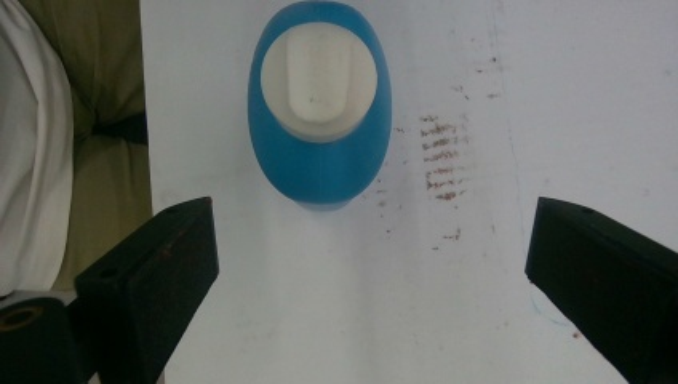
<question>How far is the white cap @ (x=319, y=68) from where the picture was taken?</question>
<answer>Depth: 9.0 centimetres.</answer>
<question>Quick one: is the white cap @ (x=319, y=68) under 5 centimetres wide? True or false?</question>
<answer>True.</answer>
